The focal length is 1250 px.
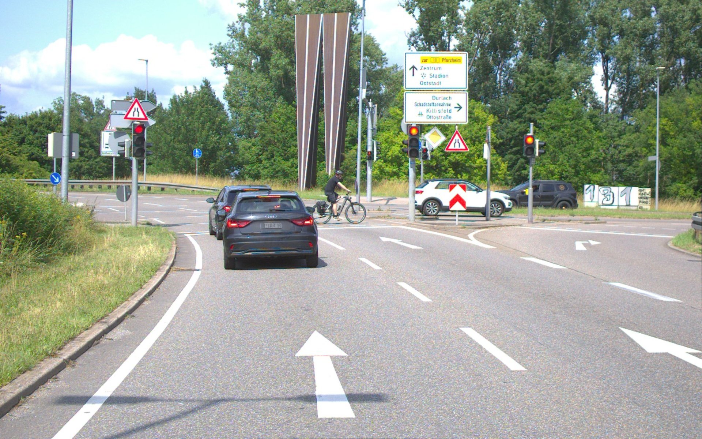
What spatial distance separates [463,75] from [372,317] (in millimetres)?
29699

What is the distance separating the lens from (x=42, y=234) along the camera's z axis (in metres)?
19.5

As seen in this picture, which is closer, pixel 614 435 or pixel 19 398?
pixel 614 435

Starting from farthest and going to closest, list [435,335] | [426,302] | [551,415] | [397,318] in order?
[426,302], [397,318], [435,335], [551,415]

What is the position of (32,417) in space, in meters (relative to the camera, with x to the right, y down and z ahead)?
(-2.06, 1.31, 8.18)

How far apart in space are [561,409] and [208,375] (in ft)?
9.83

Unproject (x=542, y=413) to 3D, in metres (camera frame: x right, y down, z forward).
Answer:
(1.29, 1.31, 8.34)

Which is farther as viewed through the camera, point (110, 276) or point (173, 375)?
point (110, 276)

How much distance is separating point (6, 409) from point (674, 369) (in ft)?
17.6

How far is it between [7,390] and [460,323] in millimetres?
6133

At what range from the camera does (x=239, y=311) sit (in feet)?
49.4

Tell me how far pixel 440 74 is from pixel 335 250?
678 inches

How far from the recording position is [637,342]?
12.1 m

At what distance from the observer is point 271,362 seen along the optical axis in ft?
35.4

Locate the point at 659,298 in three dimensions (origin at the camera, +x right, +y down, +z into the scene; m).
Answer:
(4.21, 1.12, 16.99)

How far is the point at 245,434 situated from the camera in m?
7.76

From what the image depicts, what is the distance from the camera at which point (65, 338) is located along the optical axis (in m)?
11.2

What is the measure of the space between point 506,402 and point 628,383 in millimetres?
1400

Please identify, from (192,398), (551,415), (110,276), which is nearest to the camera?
(551,415)

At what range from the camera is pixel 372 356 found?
36.7ft

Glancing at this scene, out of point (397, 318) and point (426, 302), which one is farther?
point (426, 302)

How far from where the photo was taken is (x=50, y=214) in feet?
67.7

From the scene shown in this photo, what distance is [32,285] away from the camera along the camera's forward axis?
1589cm
